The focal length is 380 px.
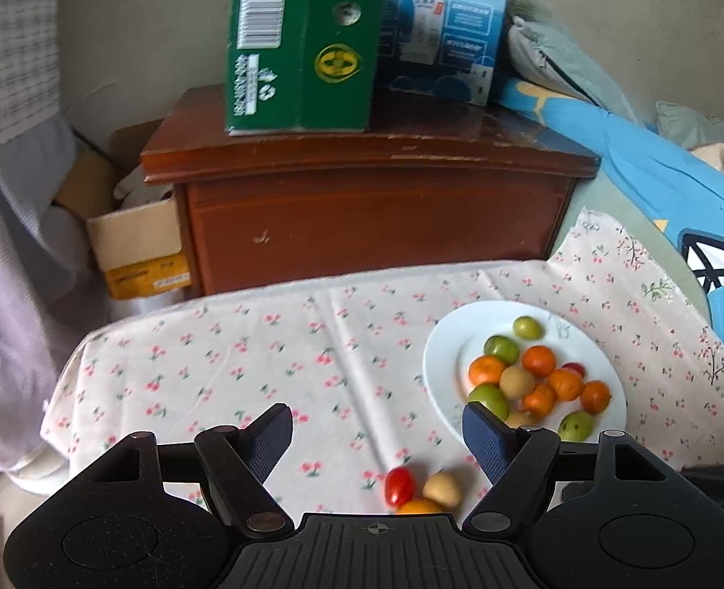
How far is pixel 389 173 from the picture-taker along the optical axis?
0.340 meters

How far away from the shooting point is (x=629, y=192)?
0.363 meters

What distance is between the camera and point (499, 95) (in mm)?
553

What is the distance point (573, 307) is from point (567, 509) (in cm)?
43.4

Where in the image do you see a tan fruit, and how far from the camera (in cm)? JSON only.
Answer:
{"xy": [443, 489], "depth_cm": 22.5}

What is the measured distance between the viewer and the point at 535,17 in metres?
0.502

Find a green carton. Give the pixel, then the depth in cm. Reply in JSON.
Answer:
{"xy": [301, 45], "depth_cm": 23.8}

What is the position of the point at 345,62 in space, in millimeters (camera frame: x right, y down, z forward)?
(-14, -178, 255)

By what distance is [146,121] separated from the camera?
0.568 metres

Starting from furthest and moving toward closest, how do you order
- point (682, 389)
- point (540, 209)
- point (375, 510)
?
point (540, 209) → point (682, 389) → point (375, 510)

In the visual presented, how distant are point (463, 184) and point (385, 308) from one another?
152mm

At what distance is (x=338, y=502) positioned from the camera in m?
0.233

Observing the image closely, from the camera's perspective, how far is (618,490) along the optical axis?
5.6cm

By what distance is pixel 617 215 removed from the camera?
0.387m

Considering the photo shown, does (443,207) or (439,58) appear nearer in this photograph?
(443,207)

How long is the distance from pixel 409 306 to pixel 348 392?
0.126 meters

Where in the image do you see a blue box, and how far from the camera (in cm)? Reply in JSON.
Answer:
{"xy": [445, 29], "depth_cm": 45.1}

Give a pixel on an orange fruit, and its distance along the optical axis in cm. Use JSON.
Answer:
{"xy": [418, 506], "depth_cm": 21.7}

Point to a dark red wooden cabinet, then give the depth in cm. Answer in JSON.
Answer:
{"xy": [373, 209], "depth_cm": 36.4}

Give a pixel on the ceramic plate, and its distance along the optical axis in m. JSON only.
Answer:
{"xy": [438, 374], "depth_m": 0.314}

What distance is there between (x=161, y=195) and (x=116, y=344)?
0.281 m

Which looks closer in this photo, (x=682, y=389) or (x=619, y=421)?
(x=619, y=421)

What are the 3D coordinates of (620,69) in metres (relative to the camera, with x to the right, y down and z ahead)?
(0.674, -0.615, 0.715)
